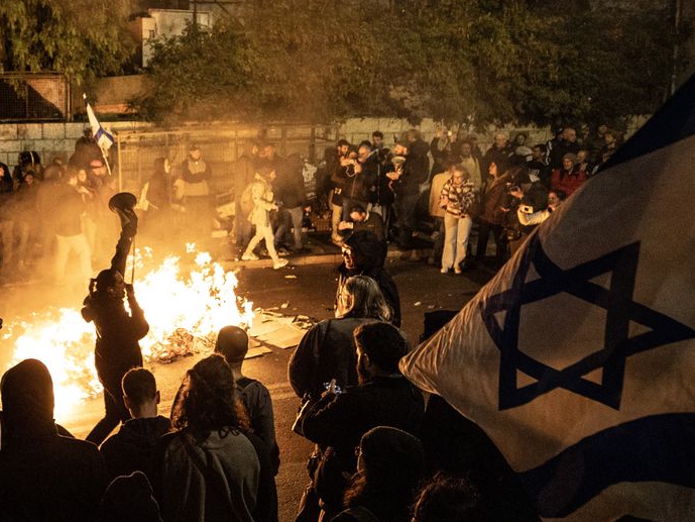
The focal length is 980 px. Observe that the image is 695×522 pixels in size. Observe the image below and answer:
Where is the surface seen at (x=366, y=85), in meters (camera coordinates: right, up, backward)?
(0.44, 4.20, -23.90)

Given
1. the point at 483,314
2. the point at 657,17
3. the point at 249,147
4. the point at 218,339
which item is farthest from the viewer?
the point at 657,17

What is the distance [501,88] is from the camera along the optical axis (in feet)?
83.9

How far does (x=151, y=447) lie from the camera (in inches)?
174

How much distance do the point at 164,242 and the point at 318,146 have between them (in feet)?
19.3

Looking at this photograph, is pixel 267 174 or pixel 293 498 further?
pixel 267 174

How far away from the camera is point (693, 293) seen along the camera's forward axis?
2.45 m

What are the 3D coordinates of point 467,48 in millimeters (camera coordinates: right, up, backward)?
(2942, 5252, -25038)

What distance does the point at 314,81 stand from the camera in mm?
22969

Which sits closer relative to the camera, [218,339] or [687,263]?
[687,263]

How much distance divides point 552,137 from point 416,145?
21.9 feet

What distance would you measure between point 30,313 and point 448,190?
7.27 m

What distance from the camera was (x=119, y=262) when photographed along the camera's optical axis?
24.5 feet

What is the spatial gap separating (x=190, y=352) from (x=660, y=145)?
9321 mm

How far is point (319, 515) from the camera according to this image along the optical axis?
5.39 metres

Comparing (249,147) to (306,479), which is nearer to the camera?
(306,479)

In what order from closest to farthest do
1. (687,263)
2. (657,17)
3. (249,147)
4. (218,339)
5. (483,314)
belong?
1. (687,263)
2. (483,314)
3. (218,339)
4. (249,147)
5. (657,17)

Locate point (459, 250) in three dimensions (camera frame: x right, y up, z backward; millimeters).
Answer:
(1860, 165, -16842)

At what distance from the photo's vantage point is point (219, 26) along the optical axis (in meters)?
23.3

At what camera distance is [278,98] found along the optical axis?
23078mm

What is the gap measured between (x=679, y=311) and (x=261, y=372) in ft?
28.1

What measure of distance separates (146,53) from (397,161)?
7.86m

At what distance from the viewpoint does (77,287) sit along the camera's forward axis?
45.1 feet
